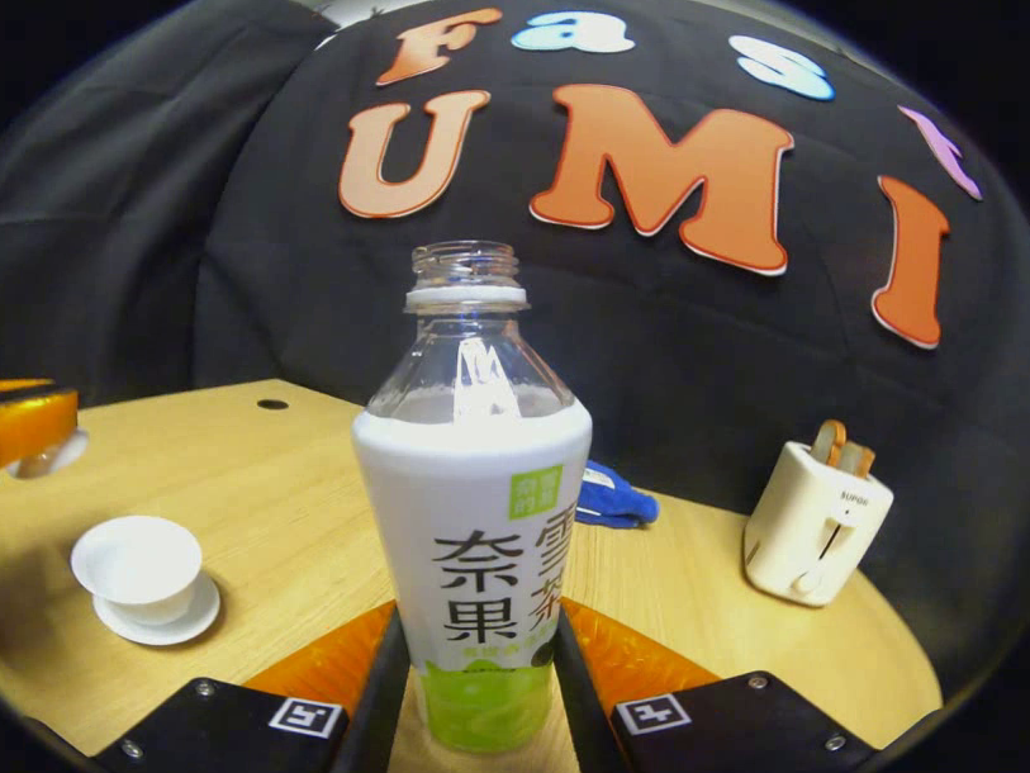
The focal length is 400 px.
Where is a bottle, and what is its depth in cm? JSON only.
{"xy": [474, 420], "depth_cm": 8.3}
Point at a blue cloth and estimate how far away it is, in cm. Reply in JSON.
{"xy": [615, 506], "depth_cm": 42.0}
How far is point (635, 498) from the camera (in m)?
0.42
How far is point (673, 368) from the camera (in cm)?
44.0
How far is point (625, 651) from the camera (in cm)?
10.0
